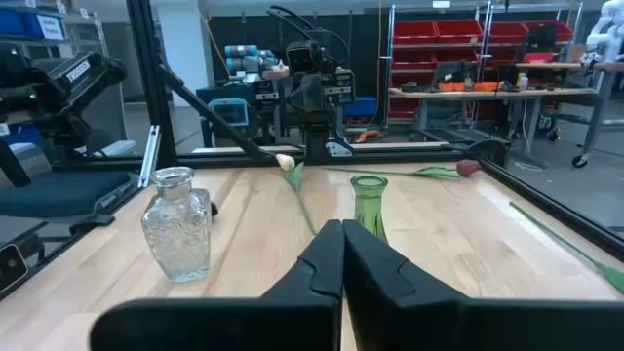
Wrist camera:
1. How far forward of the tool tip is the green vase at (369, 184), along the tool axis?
7.4 inches.
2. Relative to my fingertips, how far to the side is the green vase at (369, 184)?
1.7 inches right.
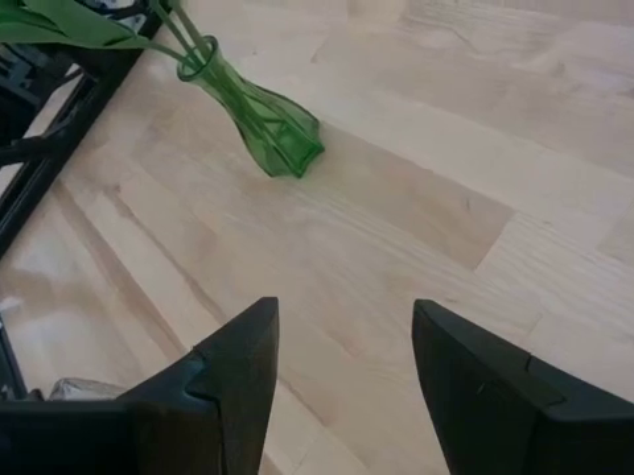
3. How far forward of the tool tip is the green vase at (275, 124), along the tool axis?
9.8 inches.
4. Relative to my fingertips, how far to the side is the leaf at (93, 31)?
4.6 inches left.
